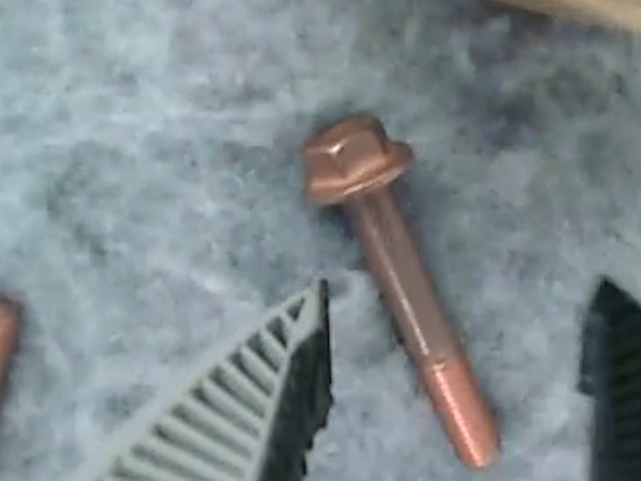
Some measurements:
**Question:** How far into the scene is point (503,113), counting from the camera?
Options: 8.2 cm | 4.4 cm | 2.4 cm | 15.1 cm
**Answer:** 15.1 cm

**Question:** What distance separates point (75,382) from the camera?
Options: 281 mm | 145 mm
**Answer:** 145 mm

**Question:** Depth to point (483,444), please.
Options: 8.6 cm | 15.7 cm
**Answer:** 15.7 cm

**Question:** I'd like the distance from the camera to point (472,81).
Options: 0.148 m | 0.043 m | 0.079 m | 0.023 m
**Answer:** 0.148 m

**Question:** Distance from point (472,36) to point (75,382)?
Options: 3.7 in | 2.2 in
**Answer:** 3.7 in

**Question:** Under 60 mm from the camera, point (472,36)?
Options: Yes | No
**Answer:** No

